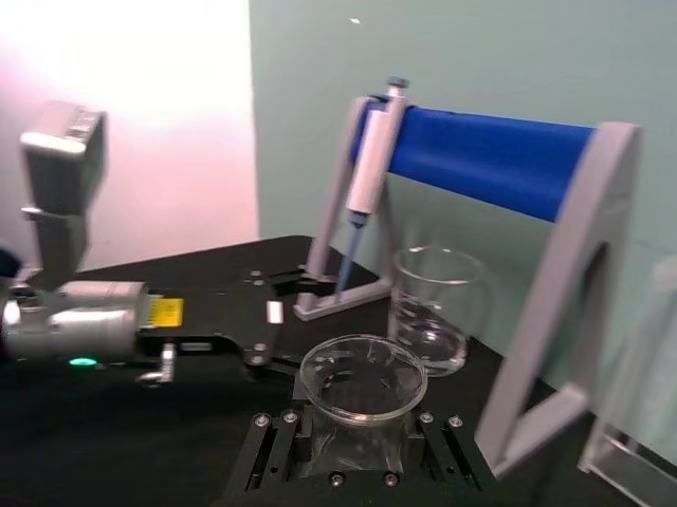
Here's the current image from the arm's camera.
the yellow sticker seen at 165,311 depth (cm) ... 29.0
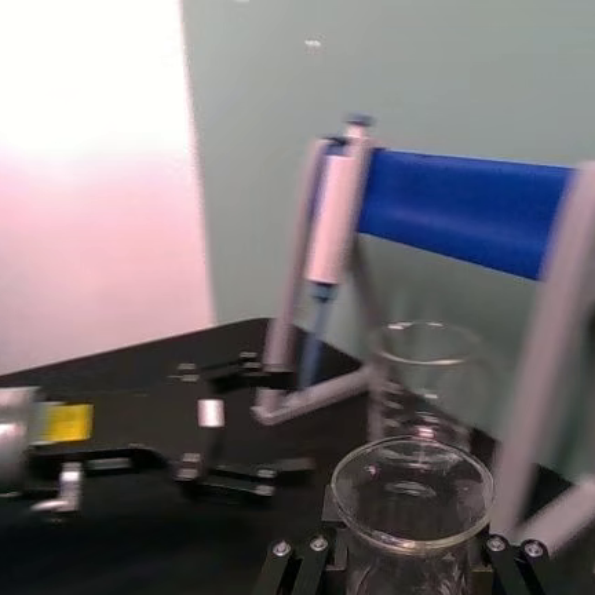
the yellow sticker seen at 68,420 depth (cm) ... 29.6
